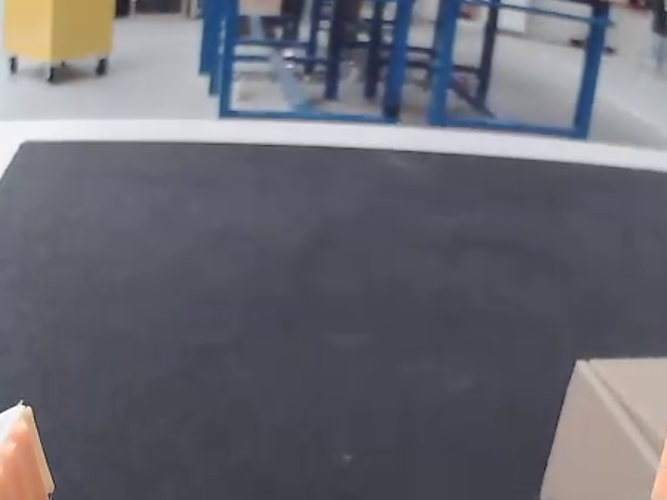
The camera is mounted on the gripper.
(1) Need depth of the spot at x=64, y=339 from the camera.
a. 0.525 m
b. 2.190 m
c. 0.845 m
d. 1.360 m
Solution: a. 0.525 m
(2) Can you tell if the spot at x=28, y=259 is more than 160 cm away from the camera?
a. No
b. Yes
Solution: a. No
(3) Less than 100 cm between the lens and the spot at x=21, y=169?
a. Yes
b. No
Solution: a. Yes
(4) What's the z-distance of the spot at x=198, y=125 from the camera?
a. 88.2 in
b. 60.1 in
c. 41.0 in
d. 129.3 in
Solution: c. 41.0 in
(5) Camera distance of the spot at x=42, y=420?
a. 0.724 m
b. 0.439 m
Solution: b. 0.439 m
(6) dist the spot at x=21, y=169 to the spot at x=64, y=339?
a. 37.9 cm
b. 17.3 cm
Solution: a. 37.9 cm
